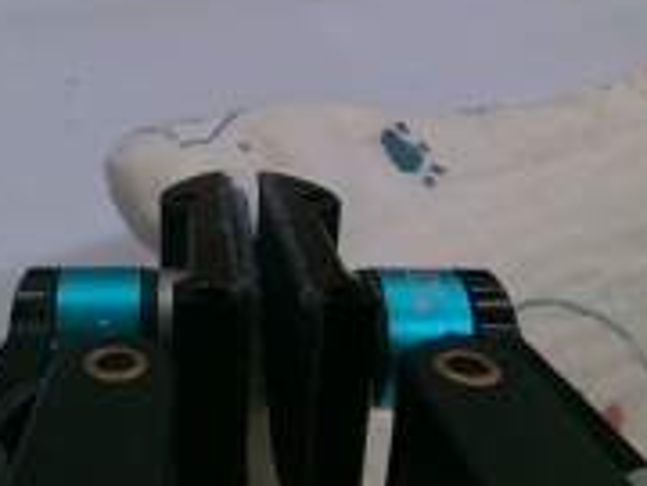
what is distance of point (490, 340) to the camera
Around 0.087 m
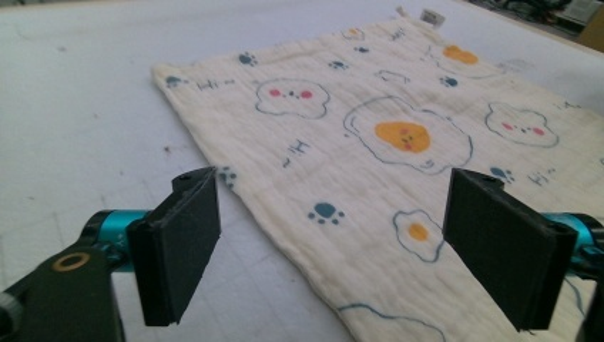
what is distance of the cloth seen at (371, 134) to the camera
Around 0.214 m
